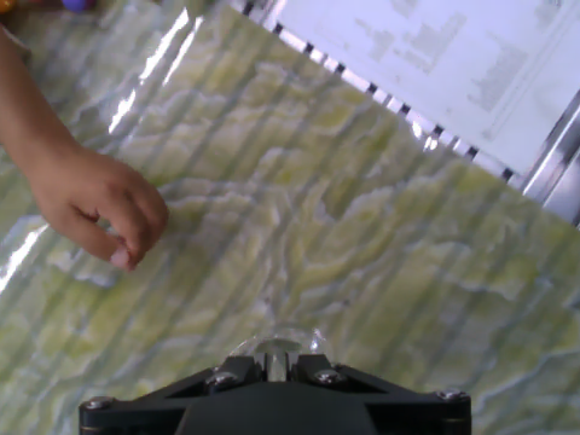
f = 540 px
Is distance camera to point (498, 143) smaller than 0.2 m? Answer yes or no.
no
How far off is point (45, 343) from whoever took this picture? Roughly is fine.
I'd estimate 0.58 m.
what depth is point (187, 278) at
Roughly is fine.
Depth: 0.57 m.
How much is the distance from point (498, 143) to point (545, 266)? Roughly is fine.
About 0.13 m, straight-line.
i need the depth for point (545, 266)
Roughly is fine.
Roughly 0.53 m from the viewpoint.
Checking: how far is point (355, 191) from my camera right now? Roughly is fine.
Estimated at 0.56 m.
